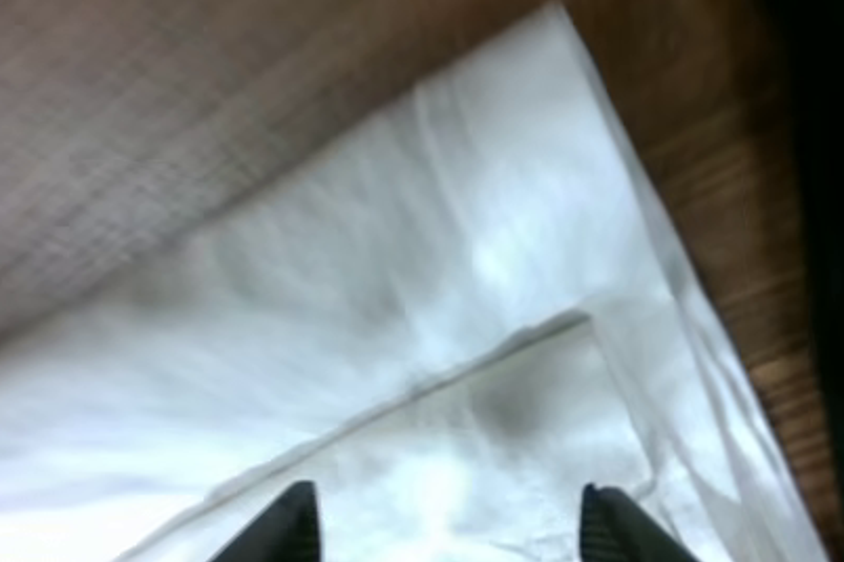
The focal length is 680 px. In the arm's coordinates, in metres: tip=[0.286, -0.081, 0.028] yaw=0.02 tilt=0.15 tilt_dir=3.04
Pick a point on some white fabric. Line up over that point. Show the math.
White fabric: at (427, 338)
Going straight down, the gripper lands at: (494, 382)
Offset right in the image ~ -0.012 m
Offset up in the image ~ 0.010 m
Image right, in the arm's axes = (cos(yaw), sin(yaw)) = (cos(0.02), sin(0.02)) = (1.000, 0.020)
Image up, in the arm's axes = (-sin(yaw), cos(yaw)) = (-0.020, 1.000)
Move = offset right * image right + offset up * image up = -0.012 * (1.000, 0.020) + 0.010 * (-0.020, 1.000) = (-0.012, 0.010) m
Goal = tip + move = (0.286, -0.081) + (-0.012, 0.010) = (0.274, -0.071) m
Length of the move = sqrt((-0.012)**2 + 0.010**2) = 0.016 m
Lined up already (within 0.02 m)? 0.016 < 0.02, so yes
